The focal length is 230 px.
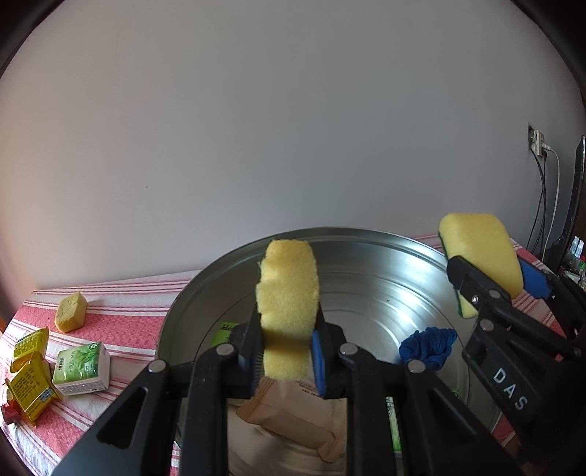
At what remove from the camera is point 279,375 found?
102 millimetres

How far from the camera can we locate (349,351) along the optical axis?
7.5 cm

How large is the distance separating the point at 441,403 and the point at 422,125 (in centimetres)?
34.3

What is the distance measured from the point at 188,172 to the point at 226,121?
0.08 m

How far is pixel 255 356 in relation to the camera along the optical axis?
7.6 cm

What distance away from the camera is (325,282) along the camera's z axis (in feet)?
0.83

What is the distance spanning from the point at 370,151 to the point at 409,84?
127 millimetres

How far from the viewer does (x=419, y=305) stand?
207 millimetres

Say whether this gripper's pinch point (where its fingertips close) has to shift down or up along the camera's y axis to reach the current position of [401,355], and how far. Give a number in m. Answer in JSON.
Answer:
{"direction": "down", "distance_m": 0.051}

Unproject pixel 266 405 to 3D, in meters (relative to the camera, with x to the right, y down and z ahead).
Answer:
(-0.014, 0.098, 0.119)

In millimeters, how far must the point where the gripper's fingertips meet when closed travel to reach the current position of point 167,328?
87

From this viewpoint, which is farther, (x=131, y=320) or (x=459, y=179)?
(x=459, y=179)

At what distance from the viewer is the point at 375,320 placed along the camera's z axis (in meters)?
0.20

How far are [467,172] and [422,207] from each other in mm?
129

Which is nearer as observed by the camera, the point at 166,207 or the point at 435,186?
the point at 166,207

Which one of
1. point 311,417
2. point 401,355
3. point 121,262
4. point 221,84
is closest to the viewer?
point 311,417

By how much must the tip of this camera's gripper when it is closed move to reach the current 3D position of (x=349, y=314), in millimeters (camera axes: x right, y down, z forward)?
(63, 29, 86)

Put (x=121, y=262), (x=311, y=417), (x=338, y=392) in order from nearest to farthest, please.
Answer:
(x=338, y=392)
(x=311, y=417)
(x=121, y=262)

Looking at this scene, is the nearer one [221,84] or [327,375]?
[327,375]

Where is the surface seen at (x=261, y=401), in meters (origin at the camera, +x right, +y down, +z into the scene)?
(-0.017, 0.098, 0.122)

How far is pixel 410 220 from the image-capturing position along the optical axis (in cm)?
32.8

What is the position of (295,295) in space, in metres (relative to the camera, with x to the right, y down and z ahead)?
(0.003, 0.017, 0.087)

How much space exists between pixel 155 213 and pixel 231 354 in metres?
0.26

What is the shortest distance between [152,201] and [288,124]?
7.90 inches

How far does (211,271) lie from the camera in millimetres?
198

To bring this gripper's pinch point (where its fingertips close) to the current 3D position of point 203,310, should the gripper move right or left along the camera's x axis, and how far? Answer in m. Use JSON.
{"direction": "left", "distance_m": 0.074}

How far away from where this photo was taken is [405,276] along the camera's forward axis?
0.23 m
